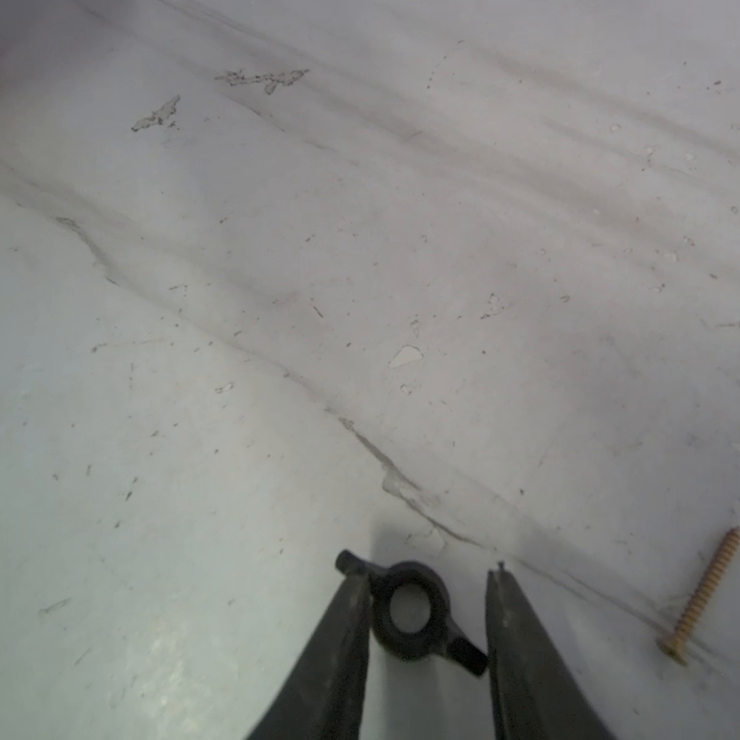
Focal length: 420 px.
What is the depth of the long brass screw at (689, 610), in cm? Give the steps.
Physical span ≈ 3.2 cm
Edges: (670, 657), (720, 541)
Span in the image = √((720 - 670)² + (657 - 541)²) = 126 px
Distance = focal length × physical span / span in the image = 420 × 3.2 / 126 = 10.7 cm
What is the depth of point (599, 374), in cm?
13.8
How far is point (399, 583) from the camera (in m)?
0.11
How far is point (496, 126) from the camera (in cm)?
19.3
